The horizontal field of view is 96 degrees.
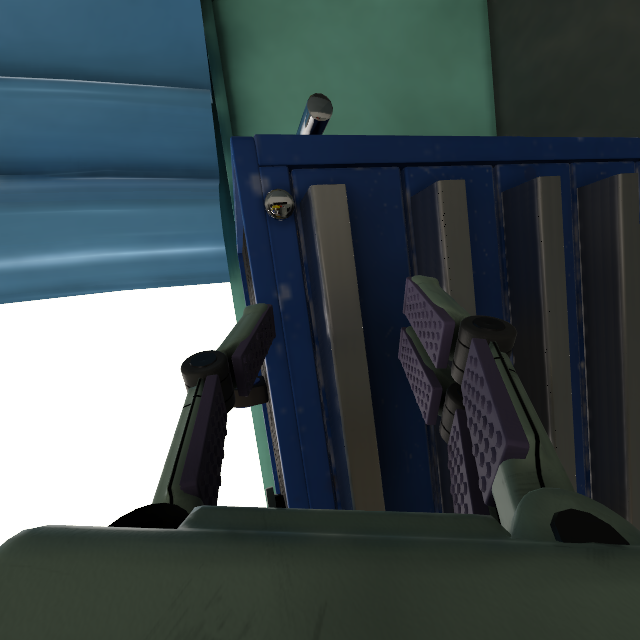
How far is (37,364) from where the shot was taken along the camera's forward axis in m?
1.131

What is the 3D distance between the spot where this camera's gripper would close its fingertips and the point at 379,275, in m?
0.118

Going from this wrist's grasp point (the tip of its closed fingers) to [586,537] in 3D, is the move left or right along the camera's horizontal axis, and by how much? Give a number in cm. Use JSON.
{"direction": "right", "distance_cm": 2.4}

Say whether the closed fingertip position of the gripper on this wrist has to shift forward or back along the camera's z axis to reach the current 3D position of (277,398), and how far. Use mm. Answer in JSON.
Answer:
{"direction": "forward", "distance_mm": 86}

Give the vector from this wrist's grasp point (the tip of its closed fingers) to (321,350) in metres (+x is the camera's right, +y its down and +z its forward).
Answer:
(-0.007, 0.016, 0.088)

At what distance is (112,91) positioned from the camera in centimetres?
58.2

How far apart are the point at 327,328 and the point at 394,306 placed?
2.93 inches

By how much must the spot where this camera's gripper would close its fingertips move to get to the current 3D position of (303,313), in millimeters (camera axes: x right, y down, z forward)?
(-20, -12, 88)

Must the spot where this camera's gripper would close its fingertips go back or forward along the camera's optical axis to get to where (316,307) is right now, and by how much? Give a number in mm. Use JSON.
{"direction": "forward", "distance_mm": 82}

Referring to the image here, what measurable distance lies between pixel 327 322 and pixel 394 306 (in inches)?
2.95

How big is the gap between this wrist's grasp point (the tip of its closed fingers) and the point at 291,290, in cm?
9.4

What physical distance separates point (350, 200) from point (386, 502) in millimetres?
252

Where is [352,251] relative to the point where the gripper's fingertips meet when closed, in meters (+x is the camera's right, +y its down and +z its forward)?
(0.014, -0.052, 0.059)

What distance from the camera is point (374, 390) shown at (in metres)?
0.238

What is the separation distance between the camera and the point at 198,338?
4.208 feet

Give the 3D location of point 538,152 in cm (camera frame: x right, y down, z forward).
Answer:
(20.4, -15.6, 26.9)

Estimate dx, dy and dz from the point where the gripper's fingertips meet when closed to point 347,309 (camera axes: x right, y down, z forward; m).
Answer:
(0.010, -0.014, 0.061)

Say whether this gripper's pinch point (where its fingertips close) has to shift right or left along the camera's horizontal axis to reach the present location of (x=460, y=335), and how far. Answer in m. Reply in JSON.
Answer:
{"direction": "right", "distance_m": 0.035}

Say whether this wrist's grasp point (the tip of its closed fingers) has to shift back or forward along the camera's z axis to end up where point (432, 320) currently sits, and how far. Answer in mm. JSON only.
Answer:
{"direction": "back", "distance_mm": 29}

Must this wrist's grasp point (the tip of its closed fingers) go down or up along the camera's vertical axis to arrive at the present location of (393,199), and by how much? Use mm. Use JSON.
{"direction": "up", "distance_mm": 104}
